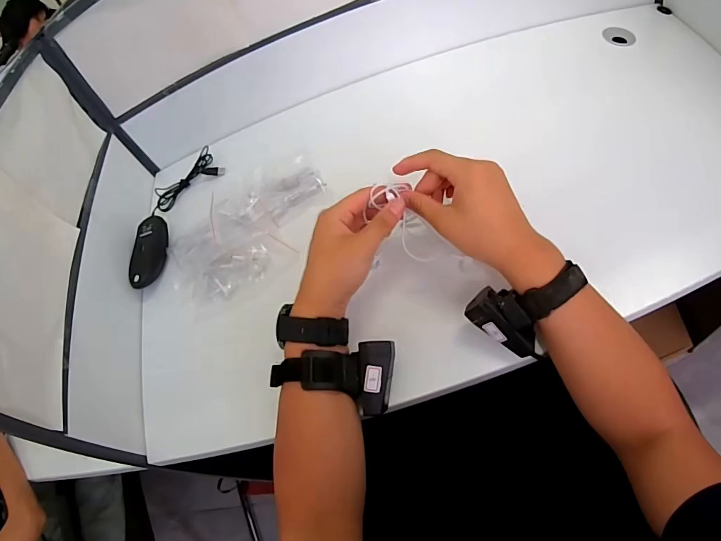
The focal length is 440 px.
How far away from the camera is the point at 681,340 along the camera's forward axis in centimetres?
93.4

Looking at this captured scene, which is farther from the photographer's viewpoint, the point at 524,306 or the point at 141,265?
the point at 141,265

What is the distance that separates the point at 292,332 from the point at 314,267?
2.44 inches

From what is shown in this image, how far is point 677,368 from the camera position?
3.070 feet

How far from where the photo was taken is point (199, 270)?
21.25 inches

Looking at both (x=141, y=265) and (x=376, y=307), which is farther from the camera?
(x=141, y=265)

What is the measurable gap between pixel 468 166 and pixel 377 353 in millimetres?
183

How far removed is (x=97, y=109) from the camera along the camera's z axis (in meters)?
0.569

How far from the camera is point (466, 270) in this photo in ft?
1.477

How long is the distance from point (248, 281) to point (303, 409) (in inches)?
7.71

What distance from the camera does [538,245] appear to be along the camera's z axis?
357 millimetres

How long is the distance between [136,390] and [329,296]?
1.071 ft

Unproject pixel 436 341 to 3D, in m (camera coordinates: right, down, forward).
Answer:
(0.075, 0.071, 0.426)

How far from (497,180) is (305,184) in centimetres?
27.2

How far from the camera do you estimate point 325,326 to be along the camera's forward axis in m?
0.378

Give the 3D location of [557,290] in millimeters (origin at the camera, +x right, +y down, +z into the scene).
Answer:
(162, 17, 334)

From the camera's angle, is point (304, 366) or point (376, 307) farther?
point (376, 307)

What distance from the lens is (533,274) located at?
35.3 centimetres

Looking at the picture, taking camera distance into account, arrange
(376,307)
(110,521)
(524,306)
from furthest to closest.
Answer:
(110,521) > (376,307) > (524,306)

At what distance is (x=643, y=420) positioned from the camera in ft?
0.986

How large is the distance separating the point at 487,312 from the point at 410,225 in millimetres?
163

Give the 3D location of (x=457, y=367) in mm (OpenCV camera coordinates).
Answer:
(93, 96, 411)

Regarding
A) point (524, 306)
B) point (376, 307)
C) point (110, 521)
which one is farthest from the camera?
point (110, 521)
